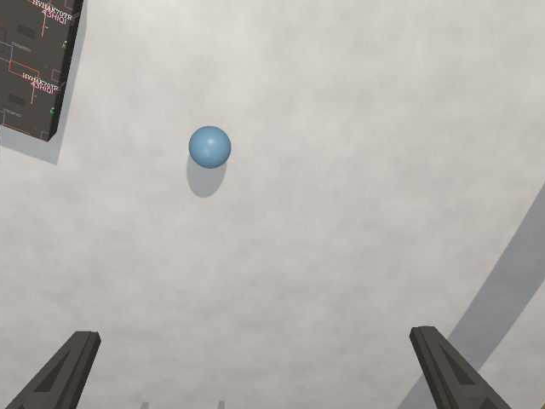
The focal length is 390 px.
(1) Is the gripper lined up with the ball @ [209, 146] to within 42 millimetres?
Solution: nope
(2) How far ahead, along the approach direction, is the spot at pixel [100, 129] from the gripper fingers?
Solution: It's 11.9 inches.
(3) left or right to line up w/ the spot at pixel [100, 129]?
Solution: Left.
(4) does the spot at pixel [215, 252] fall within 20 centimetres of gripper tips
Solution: nope
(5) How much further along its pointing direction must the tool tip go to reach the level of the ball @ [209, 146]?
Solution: Looks like 10.4 inches.
